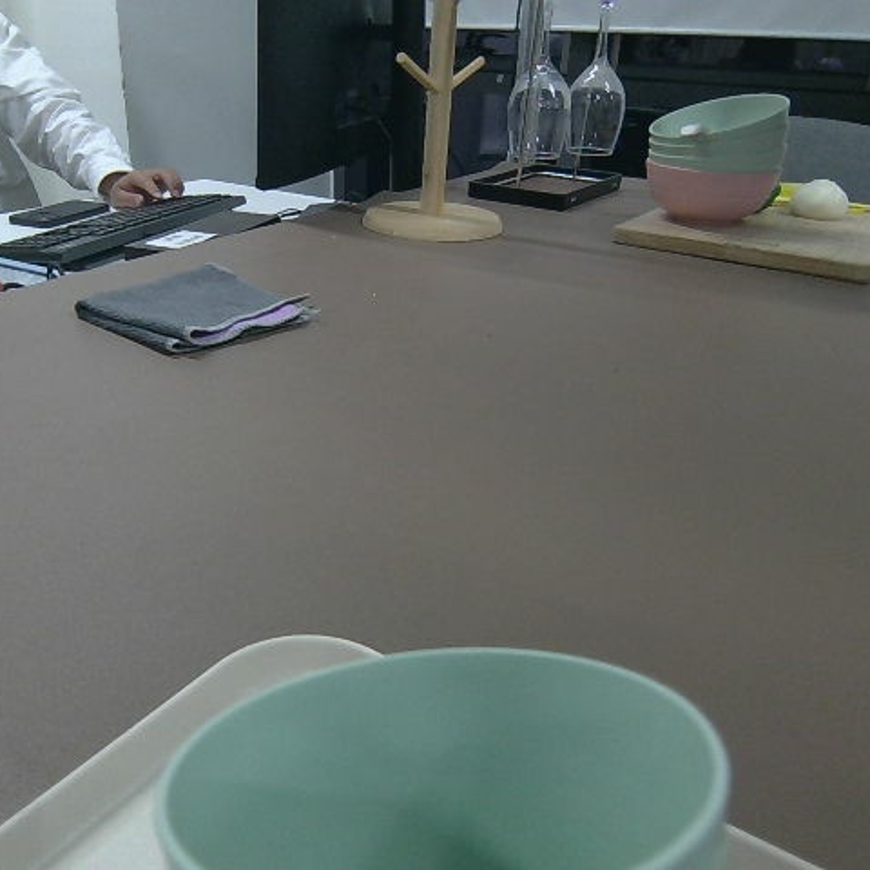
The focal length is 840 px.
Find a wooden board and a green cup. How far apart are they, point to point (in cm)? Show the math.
Wooden board: pixel (847, 249), depth ≈ 79.0 cm
Green cup: pixel (441, 760), depth ≈ 17.8 cm
Offset in the image plane ≈ 49.2 cm
Depth offset = 79.0 - 17.8 = 61.2 cm
Distance = √(offset in the image plane² + depth offset²) = √(49.2² + 61.2²) = 78.5 cm
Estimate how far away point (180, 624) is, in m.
0.298
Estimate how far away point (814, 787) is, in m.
0.241
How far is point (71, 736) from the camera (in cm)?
25.0
